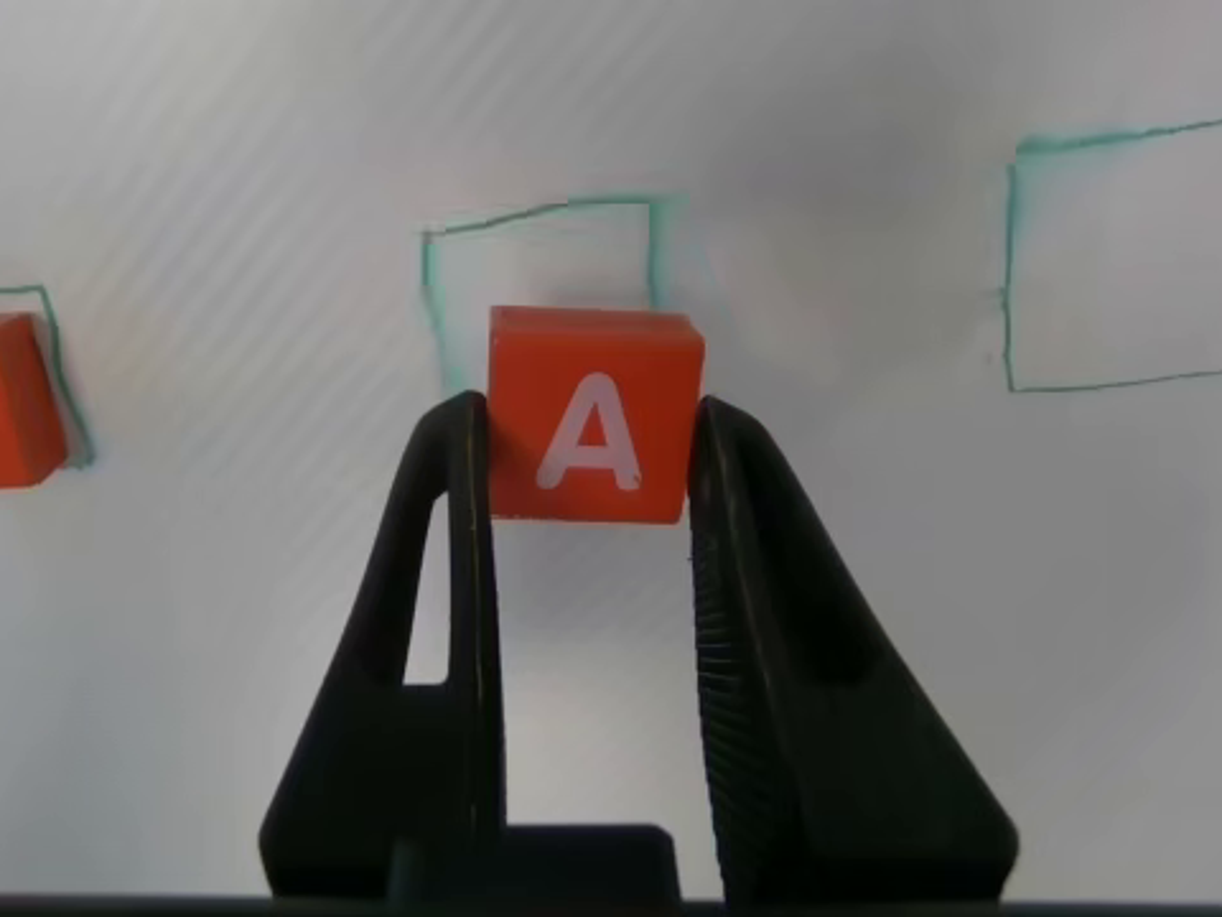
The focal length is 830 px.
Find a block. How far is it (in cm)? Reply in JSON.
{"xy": [591, 370], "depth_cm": 11.7}
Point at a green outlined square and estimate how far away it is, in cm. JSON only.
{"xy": [1039, 151], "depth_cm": 14.7}
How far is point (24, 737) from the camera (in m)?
0.189
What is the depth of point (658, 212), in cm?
14.9
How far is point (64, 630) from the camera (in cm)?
17.8
